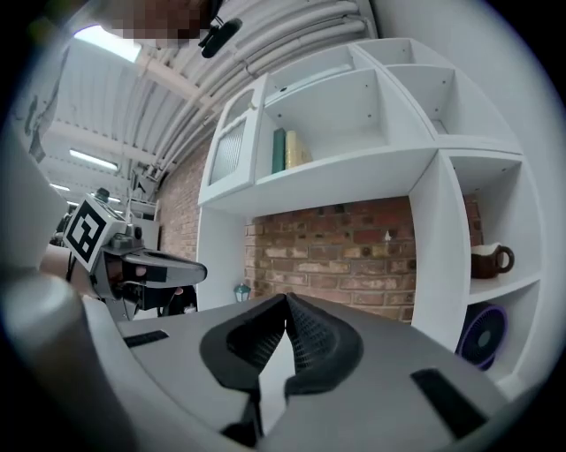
Query: Camera distance of point (362, 247), in cm?
Result: 47.1
Query: What's the camera's distance to point (389, 207), in cm?
Result: 43.6
Query: Judging from the image, how far is point (231, 110) from point (389, 207), in cm?
Result: 88.0
